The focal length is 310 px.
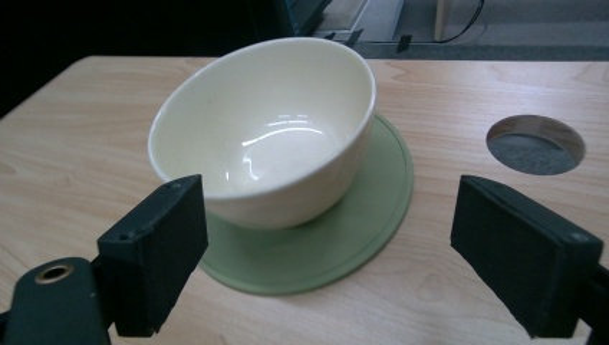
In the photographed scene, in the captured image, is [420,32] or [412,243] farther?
[420,32]

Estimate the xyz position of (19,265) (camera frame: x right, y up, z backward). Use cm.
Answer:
(-20.6, -6.7, -22.5)

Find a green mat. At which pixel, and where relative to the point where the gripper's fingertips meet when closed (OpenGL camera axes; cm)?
(338, 237), offset (1.0, -3.0, -6.2)

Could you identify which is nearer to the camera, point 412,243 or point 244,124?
point 412,243

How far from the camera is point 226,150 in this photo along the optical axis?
21.7 cm

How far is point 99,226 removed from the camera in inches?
9.06

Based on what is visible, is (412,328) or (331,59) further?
(331,59)

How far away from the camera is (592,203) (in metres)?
0.157

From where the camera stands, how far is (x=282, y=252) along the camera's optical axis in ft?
0.581

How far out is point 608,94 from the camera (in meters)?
0.197

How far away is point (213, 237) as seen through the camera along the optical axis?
194 millimetres

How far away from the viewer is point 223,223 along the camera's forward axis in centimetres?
19.9

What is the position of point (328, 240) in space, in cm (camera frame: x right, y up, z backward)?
(1.4, -3.8, -17.5)

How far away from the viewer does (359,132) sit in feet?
0.450

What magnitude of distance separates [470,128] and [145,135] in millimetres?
270

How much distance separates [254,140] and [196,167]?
0.174ft

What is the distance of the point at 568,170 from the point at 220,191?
0.666 feet

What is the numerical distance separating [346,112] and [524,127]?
0.373 feet
